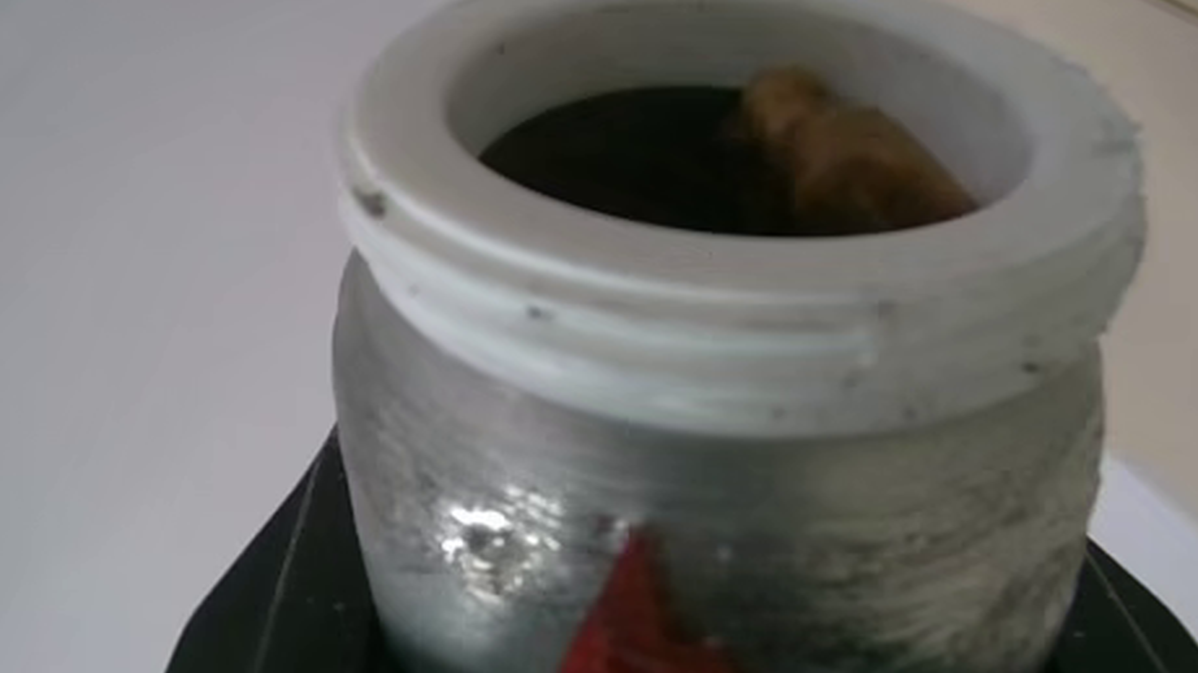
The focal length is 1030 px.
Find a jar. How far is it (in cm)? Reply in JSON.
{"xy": [809, 456], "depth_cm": 5.2}
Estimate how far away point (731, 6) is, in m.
0.07
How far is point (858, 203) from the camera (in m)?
0.06
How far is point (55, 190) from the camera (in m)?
0.78
